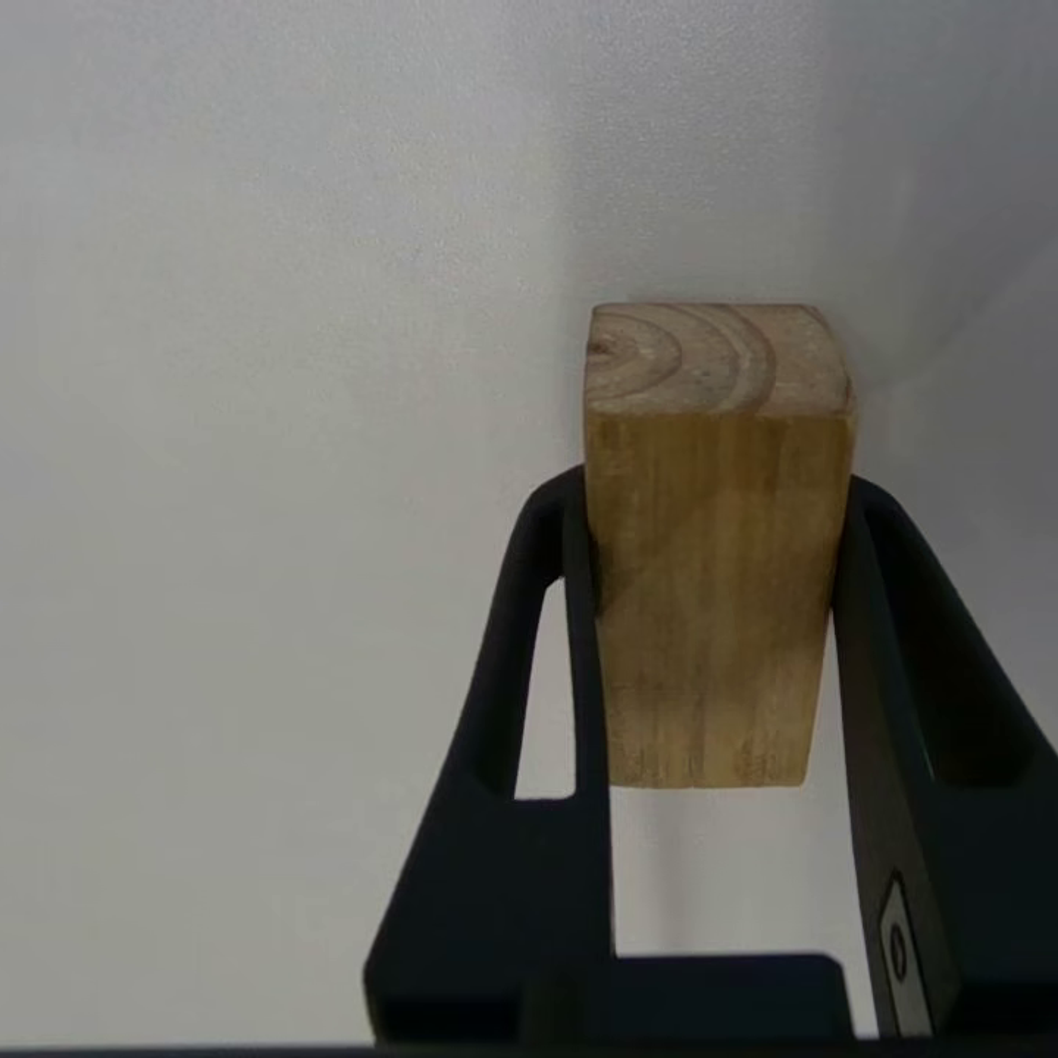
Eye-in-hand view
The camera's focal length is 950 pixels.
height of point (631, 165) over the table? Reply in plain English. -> Measured up from the table, point (631, 165) is at 0 inches.
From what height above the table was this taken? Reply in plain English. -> The camera is 5 inches above the table.
